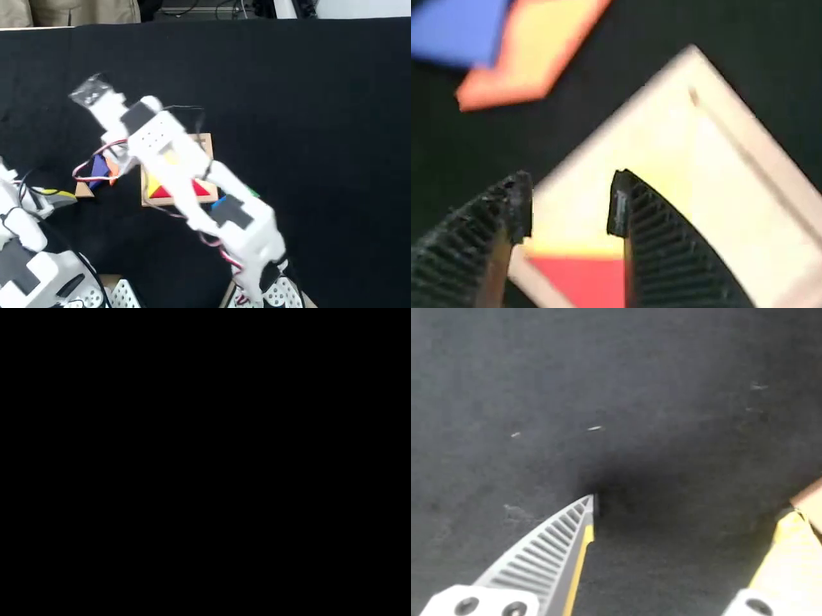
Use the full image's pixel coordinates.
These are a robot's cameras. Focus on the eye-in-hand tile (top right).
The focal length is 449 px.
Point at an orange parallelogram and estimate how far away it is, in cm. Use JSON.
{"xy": [537, 45], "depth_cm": 17.9}
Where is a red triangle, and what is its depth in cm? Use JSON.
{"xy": [589, 288], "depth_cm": 20.6}
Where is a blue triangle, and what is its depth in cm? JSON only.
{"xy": [463, 10], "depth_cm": 17.6}
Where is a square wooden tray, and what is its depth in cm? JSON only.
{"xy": [744, 183], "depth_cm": 19.7}
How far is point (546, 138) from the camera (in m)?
0.194
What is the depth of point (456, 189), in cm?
20.0
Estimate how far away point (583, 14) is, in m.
0.178
